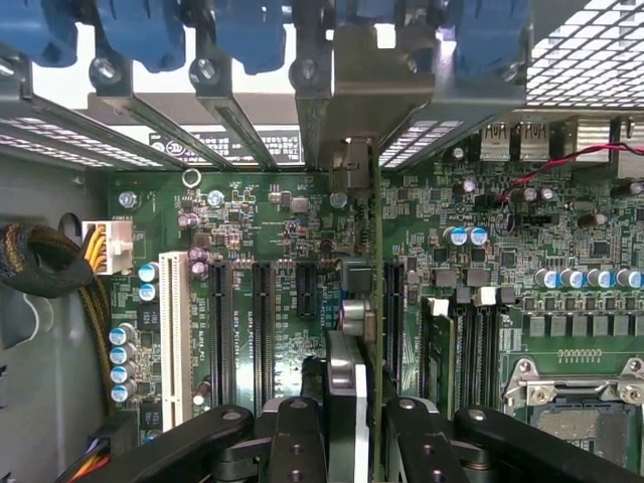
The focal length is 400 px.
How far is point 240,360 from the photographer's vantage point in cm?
19.1

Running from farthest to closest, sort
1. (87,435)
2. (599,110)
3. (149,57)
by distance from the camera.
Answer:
1. (87,435)
2. (599,110)
3. (149,57)

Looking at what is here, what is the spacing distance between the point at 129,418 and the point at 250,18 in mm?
185

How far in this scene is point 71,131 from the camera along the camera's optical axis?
109 mm

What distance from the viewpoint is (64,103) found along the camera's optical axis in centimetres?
8.6

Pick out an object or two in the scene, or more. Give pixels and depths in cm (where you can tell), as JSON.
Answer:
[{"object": "gpu", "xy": [354, 333]}, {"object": "green motherboard", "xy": [253, 231], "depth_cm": 18.9}]

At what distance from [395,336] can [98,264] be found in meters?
0.132

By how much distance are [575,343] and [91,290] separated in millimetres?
232

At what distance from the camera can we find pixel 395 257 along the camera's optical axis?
0.191 m

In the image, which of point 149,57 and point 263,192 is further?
point 263,192

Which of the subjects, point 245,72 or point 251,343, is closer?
point 245,72

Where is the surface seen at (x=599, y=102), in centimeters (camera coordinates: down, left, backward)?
(-5.4, -10.4, -14.7)

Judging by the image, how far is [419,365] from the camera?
0.633 feet

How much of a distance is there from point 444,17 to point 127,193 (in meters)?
0.163

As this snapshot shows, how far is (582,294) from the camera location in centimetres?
19.3

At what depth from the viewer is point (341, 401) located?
0.357ft

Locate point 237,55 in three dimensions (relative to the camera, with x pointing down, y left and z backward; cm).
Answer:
(-3.5, 1.5, -7.3)

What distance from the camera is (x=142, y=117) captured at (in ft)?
0.318
